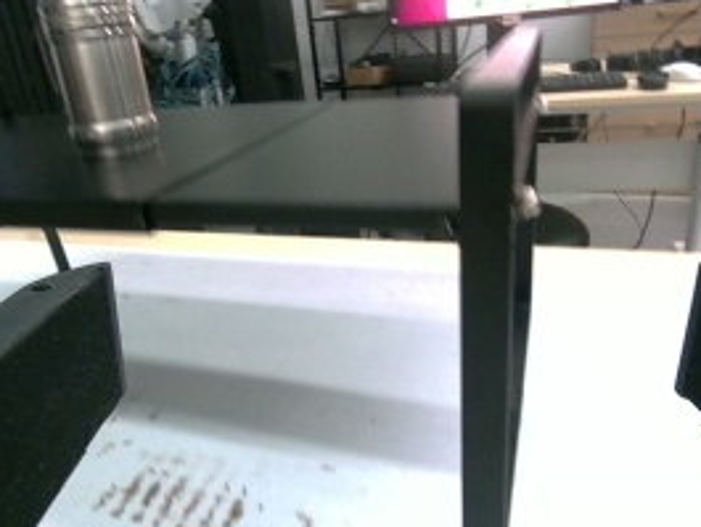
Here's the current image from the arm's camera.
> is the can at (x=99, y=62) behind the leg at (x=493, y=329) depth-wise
yes
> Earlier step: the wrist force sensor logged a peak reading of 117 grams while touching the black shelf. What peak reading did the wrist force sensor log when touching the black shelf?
117 grams
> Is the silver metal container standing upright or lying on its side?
Standing upright
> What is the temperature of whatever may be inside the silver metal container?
The photo can't show the temperature of anything inside it.
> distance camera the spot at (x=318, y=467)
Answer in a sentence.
The camera is 11.0in from the spot at (x=318, y=467).
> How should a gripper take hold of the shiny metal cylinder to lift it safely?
Around its sides, keeping it level
